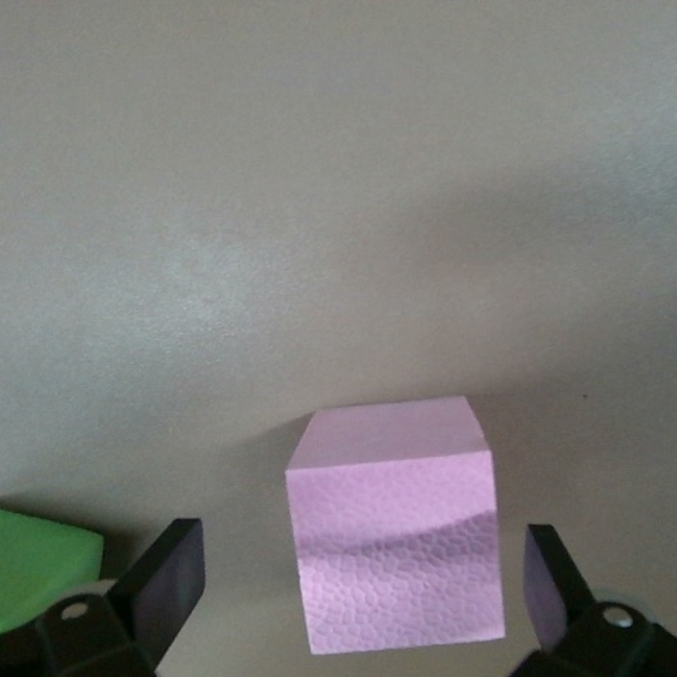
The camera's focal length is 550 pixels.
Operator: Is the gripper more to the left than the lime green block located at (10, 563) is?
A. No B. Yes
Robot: A
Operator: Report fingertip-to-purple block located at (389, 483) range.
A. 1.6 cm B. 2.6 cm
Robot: B
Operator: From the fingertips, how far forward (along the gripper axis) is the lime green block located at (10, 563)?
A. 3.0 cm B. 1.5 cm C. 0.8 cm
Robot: A
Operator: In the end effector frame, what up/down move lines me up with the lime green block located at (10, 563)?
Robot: 2.0 cm down
